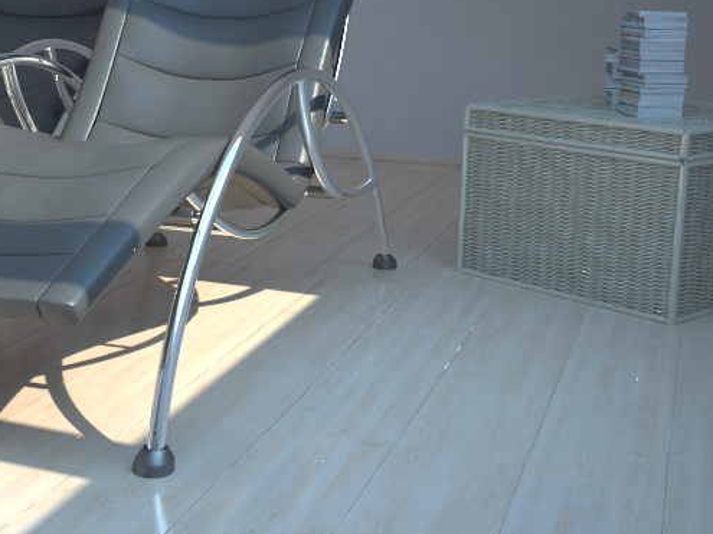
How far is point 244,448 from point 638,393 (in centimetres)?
93

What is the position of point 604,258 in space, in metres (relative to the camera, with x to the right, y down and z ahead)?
(0.67, -0.03, 3.52)

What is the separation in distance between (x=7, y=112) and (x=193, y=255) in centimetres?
177

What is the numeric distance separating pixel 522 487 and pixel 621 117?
1.58 m

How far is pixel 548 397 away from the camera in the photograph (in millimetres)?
2791

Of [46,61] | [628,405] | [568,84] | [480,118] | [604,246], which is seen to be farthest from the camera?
[568,84]

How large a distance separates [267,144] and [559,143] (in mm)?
870

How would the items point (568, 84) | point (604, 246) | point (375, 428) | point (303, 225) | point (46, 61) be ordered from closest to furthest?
point (375, 428) < point (46, 61) < point (604, 246) < point (303, 225) < point (568, 84)

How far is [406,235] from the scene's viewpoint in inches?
173

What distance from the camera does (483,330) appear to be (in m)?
3.28

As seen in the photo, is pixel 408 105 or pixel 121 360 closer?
pixel 121 360

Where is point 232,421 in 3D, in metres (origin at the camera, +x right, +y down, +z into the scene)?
(-0.25, 0.31, 2.56)

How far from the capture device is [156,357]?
2.94m

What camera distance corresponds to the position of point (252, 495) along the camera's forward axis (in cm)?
221

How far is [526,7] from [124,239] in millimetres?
3876

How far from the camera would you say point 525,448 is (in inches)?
98.2

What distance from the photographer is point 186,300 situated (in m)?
2.34

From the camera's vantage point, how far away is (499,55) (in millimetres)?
5819

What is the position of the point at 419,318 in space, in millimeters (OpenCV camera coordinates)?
(164, 134, 3364)

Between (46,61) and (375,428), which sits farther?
(46,61)

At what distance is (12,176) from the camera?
2494mm

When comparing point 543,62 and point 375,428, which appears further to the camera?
point 543,62

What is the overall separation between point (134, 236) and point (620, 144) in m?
1.65
